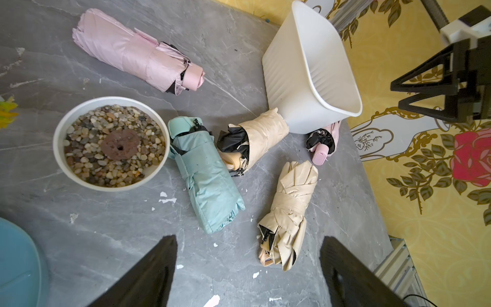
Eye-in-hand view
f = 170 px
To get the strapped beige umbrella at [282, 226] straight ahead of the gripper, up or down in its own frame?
It's down.

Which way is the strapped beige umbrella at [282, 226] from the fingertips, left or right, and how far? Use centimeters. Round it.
I'd say 6 cm to the right.

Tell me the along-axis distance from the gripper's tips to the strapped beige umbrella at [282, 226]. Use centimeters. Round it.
Approximately 14 cm.

